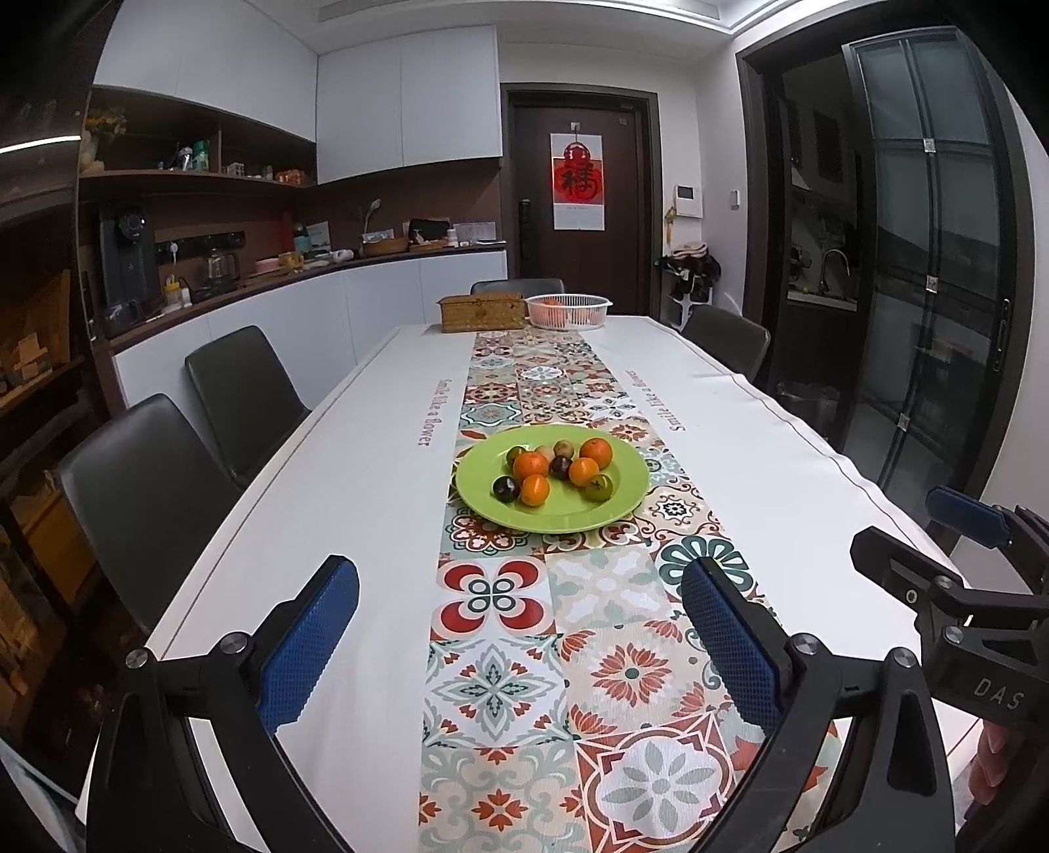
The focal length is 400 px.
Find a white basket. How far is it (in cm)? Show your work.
Position in the image: (568, 310)
Edges: (528, 312), (607, 312)
Size in the image = 607 - 528 = 79 px
Actual size ≈ 24.3 cm
Distance from the camera = focal length · actual size / size in the image = 400 · 24.3 / 79 = 123.0 cm
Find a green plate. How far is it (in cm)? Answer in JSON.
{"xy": [610, 506], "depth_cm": 40.7}
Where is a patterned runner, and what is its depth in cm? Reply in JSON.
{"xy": [499, 689], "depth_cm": 24.9}
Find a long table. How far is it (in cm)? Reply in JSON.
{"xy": [341, 460], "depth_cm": 54.2}
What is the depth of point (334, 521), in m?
0.422
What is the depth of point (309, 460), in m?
0.542
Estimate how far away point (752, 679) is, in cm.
6.5
